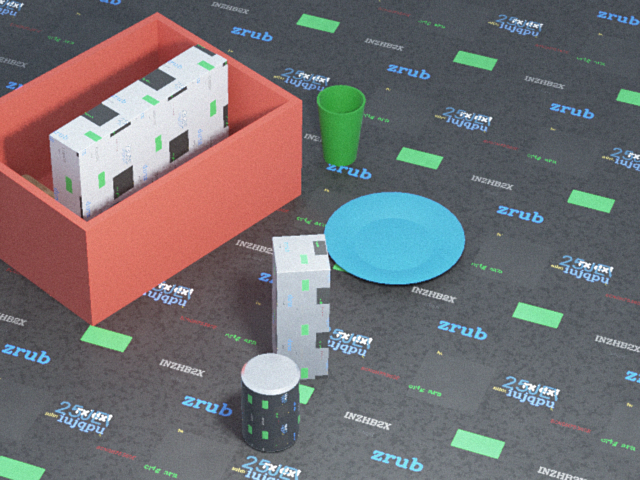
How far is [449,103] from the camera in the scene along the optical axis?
3482 mm

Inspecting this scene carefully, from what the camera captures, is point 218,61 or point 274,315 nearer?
point 274,315

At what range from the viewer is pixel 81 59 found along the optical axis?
3.268 m

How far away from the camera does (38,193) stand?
304.0 cm

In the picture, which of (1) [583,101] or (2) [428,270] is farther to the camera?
(1) [583,101]

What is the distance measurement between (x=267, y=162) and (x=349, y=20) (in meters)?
0.509

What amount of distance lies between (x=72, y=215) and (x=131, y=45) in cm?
41.5

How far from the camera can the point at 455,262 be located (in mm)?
3179

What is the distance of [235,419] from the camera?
2.964 metres

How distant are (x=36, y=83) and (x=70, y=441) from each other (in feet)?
1.862

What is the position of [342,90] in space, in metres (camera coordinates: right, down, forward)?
(0.033, -0.219, 3.342)

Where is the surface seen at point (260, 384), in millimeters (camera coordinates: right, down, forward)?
(-74, 181, 2857)

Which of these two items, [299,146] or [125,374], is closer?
[125,374]

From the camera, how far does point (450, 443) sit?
9.636 ft

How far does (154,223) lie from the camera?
10.123 feet

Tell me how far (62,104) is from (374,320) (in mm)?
565

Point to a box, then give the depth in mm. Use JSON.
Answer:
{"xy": [301, 302], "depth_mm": 2931}

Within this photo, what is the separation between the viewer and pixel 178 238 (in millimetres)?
3143
